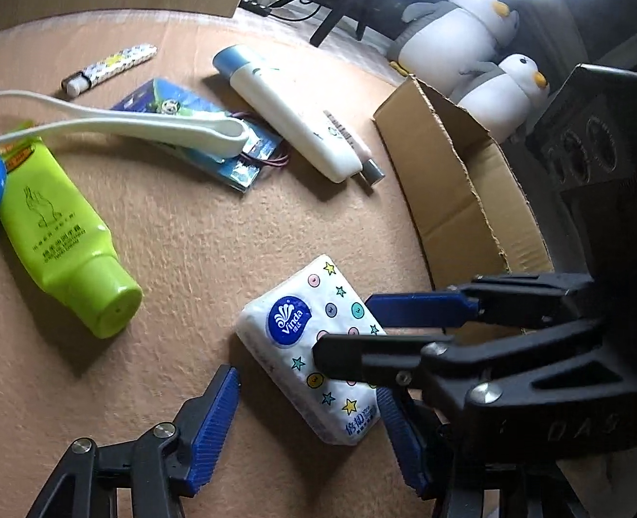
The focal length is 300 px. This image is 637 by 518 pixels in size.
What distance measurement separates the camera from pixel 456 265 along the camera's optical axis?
21.2 centimetres

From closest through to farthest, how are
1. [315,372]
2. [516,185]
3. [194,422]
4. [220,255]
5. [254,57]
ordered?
[194,422] → [315,372] → [220,255] → [254,57] → [516,185]

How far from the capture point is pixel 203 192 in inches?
6.35

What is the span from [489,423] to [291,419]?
0.340ft

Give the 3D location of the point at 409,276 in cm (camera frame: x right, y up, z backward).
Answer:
(7.0, -1.2, -22.2)

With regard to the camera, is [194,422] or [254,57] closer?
[194,422]

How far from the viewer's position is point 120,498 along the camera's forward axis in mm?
74

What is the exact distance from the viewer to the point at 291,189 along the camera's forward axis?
197 mm

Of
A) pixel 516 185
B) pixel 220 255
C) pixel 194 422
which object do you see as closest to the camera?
pixel 194 422

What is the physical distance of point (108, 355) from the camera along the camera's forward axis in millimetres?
102

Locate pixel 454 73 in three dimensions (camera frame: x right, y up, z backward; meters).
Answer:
(0.256, 0.355, -0.441)

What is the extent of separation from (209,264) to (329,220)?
0.089 meters

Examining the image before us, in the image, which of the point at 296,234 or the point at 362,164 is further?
the point at 362,164

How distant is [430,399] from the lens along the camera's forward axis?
7.7cm

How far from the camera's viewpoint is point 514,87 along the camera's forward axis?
36.6 centimetres

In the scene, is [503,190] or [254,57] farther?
[503,190]

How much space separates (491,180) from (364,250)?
0.886ft

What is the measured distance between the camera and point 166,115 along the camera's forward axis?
14.8 cm

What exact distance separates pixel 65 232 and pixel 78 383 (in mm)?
67

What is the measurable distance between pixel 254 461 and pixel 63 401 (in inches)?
3.66

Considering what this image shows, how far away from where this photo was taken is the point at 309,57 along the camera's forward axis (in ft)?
1.024

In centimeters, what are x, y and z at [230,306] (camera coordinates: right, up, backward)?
(-4.4, -2.3, -14.2)

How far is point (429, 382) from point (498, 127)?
1.727 ft
